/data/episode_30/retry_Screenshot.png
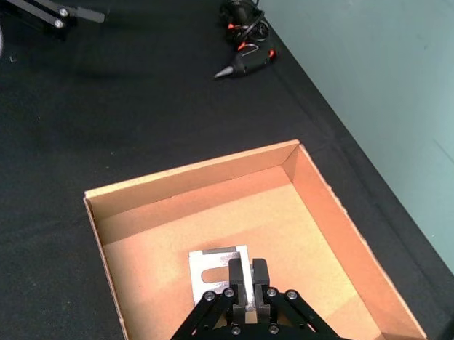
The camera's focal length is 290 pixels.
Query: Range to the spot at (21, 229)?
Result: 8.1 in
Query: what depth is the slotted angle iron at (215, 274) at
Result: 9.0 in
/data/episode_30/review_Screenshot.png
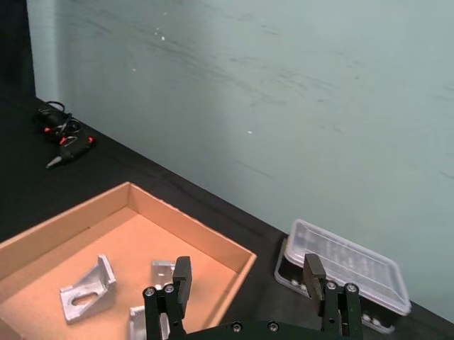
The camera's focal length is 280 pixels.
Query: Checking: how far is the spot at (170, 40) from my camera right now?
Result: 29.0 in
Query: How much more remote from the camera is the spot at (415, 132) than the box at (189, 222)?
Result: 7.7 in
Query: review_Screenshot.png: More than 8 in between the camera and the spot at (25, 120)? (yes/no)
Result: yes
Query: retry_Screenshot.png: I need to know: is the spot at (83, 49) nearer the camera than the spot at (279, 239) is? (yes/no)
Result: no
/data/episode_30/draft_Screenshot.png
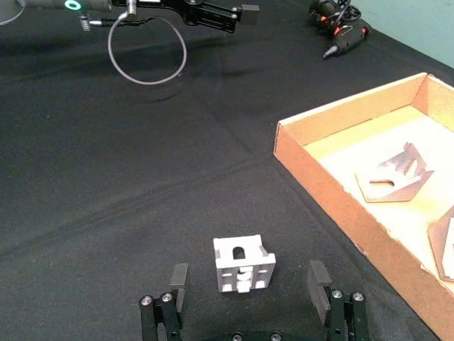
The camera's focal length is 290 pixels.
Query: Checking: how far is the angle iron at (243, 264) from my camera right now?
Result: 6.7 in
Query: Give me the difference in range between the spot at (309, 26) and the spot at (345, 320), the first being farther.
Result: 14.8 in
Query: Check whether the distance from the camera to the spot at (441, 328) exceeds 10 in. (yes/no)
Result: no
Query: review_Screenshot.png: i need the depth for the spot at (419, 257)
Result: 24.9 in
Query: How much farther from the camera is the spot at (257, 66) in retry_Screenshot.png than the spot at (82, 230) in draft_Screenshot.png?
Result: 5.9 in
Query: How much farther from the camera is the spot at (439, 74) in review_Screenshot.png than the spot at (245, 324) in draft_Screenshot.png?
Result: 12.8 in
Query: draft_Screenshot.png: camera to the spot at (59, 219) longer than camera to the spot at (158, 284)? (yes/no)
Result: yes
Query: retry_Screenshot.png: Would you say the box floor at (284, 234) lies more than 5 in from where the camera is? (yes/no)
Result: yes
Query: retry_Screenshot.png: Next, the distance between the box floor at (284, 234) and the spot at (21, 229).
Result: 8.5 in
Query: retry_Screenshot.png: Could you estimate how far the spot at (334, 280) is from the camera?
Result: 10.4 in
